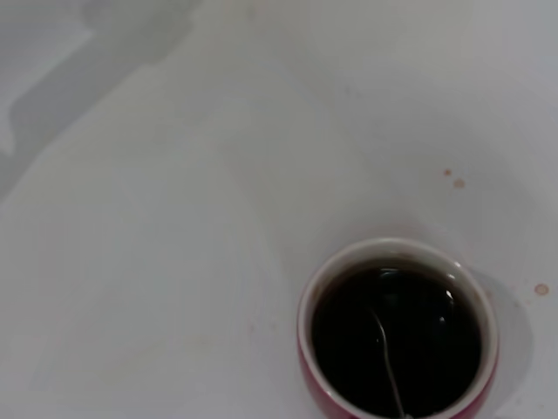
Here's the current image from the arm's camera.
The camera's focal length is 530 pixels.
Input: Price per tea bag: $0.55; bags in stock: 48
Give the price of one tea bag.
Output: $0.55
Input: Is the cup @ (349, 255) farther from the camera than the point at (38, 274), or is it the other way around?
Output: the point at (38, 274)
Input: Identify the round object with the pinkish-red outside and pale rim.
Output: It is a cup holding a dark liquid.
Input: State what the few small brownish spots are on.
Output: On the white surface.
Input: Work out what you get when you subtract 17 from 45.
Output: Subtracting 17 from 45 gives 28.
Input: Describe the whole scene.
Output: A pinkish-red cup of dark liquid sits on a plain white surface, seen from above. A thin, pale, curved line shows inside the cup, and a few small brownish spots mark the surface nearby. A grey shadow falls across the upper left.
